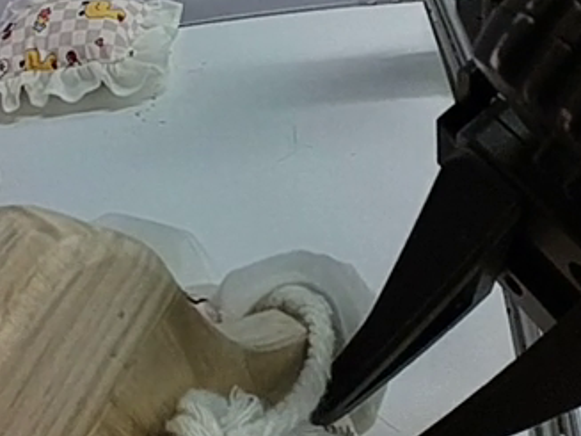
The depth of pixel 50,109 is 59.1 cm.
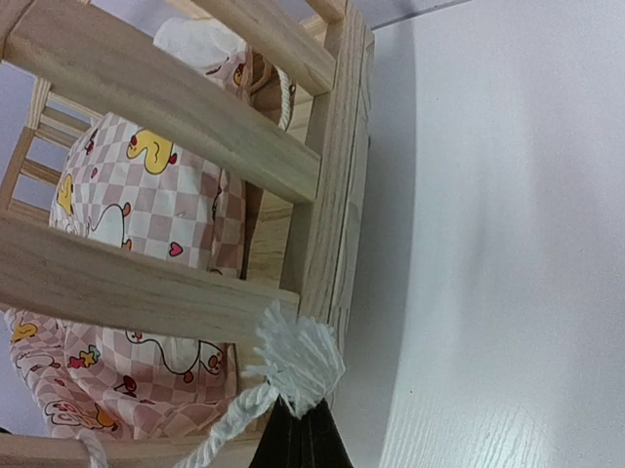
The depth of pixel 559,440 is 14.4 cm.
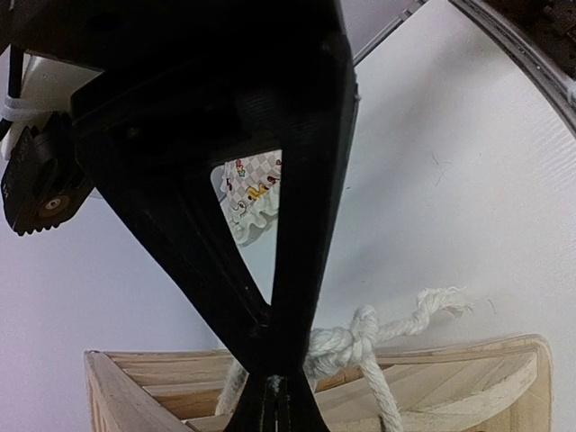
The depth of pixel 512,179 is 23.7 cm.
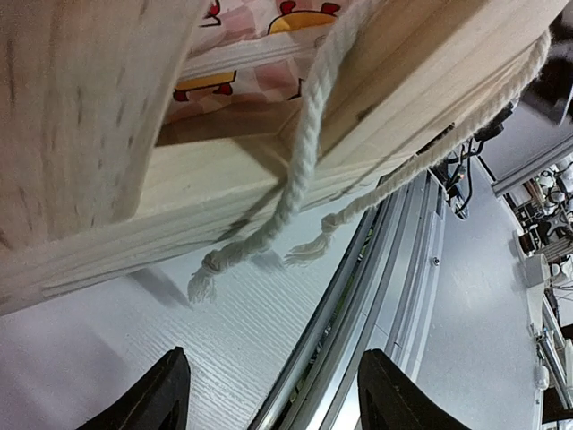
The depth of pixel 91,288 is 14.5 cm.
